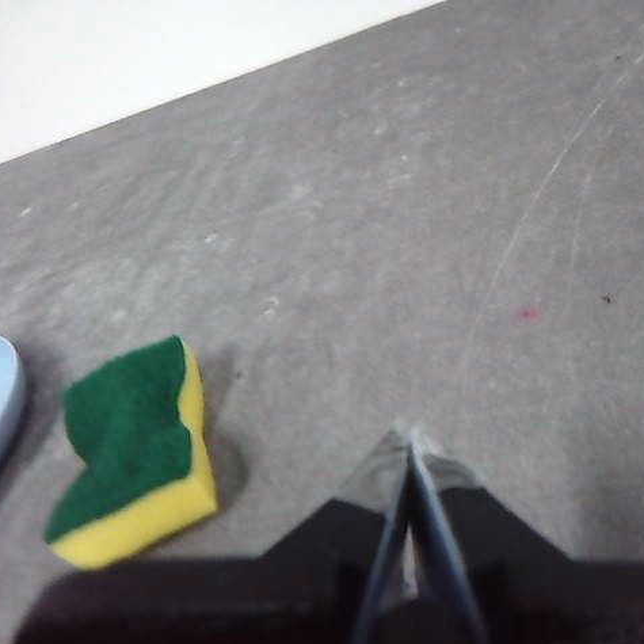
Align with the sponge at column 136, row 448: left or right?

left

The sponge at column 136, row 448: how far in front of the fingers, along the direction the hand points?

about 0.115 m

